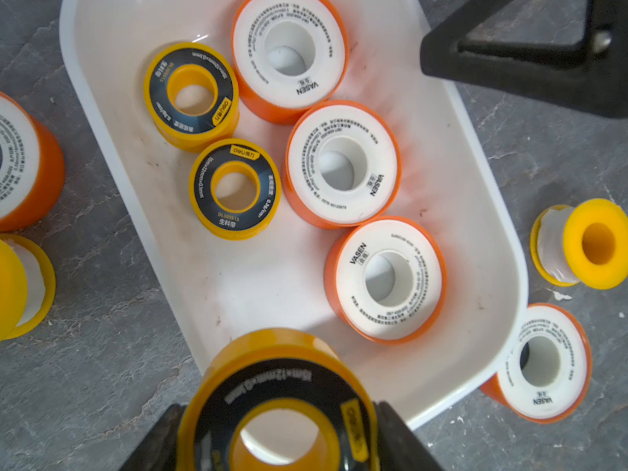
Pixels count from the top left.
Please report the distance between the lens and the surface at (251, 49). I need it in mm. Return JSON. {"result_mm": 178}
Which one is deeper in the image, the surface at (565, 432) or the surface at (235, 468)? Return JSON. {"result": "surface at (565, 432)"}
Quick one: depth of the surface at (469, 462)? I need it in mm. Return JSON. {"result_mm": 229}
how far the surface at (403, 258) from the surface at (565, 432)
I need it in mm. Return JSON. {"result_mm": 187}
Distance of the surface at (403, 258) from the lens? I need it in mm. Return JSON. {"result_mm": 197}
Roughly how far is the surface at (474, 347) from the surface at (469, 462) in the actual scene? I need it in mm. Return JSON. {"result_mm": 112}
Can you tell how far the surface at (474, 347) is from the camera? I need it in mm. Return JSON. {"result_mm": 172}
